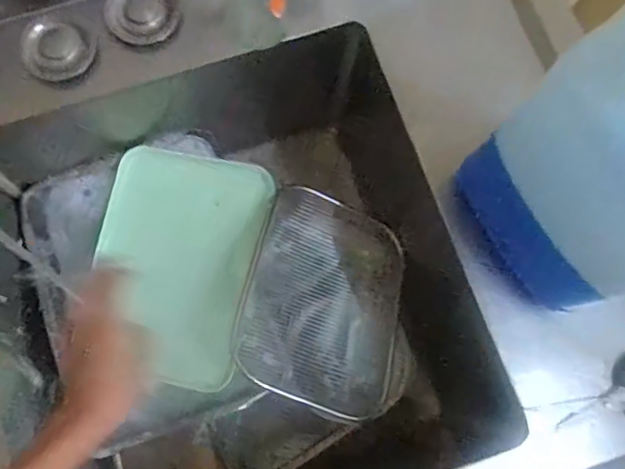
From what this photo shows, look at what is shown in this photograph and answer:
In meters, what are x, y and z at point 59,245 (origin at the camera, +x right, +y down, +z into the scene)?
(-0.363, 0.015, 0.804)

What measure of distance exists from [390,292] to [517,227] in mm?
268

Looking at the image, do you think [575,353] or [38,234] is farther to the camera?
[38,234]

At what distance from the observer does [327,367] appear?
76.6cm

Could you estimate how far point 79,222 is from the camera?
810 mm

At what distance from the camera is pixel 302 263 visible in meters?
0.82

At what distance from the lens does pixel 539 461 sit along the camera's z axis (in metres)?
0.58

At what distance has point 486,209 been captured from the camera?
607 mm

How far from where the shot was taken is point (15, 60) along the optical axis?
0.66m

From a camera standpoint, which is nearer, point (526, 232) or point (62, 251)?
point (526, 232)

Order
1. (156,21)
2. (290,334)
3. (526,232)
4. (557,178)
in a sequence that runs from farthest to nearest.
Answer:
(290,334) > (156,21) > (526,232) > (557,178)

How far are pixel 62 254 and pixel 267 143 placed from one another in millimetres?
373

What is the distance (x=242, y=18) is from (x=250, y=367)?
0.41m

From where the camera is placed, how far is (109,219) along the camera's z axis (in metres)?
0.78

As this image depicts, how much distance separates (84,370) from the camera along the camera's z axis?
501 millimetres

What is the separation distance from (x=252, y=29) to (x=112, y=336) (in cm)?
37.0

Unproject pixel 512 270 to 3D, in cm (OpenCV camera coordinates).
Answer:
(20.4, 3.7, 60.0)

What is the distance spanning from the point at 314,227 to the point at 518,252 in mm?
324

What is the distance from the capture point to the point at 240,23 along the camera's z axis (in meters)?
0.65

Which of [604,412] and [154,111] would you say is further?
[154,111]

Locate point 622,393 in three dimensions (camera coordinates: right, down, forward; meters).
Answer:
(0.312, 0.161, 0.601)

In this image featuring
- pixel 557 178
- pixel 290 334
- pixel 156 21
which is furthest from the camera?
pixel 290 334

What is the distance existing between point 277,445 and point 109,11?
609mm
